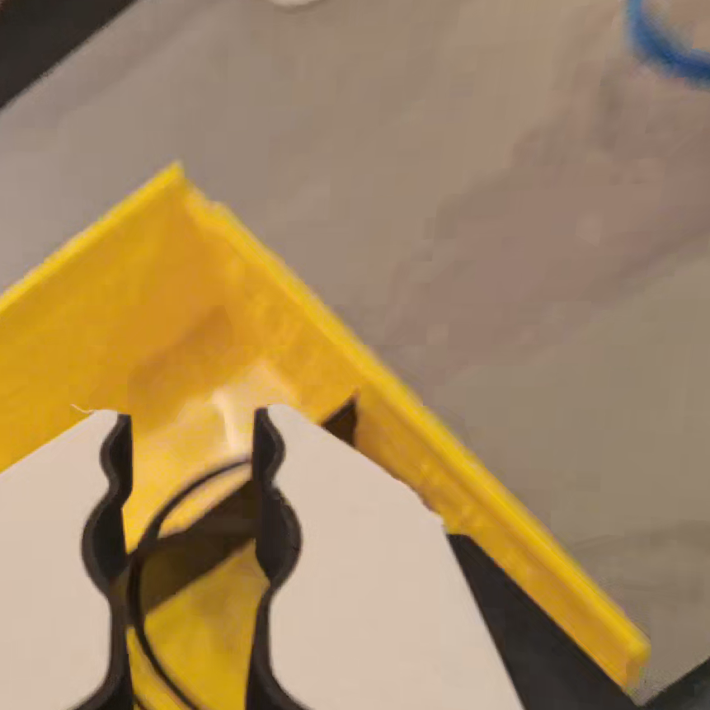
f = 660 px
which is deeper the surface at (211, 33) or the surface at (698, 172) The surface at (211, 33)
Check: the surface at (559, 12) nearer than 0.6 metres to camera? Yep
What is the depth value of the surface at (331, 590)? 0.081 metres
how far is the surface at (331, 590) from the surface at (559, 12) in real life 0.488 metres
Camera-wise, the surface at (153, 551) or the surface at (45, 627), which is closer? The surface at (45, 627)
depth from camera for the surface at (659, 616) 0.320 metres
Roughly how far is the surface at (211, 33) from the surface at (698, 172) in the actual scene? 0.334 metres
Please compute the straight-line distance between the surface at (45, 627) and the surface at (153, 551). 0.228 metres
